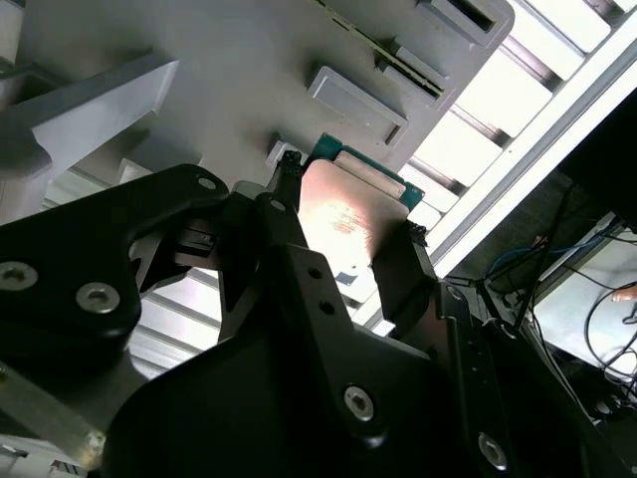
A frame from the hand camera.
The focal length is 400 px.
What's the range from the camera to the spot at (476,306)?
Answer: 127.2 cm
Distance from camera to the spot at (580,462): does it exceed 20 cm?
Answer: No
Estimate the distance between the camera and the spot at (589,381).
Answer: 155.1 cm
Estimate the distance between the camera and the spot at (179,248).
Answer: 10.3 cm
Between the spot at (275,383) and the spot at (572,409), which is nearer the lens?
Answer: The spot at (275,383)
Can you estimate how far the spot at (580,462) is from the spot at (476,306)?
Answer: 129.3 cm
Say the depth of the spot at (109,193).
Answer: 8.7 cm
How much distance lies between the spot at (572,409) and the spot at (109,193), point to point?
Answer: 11.5 cm
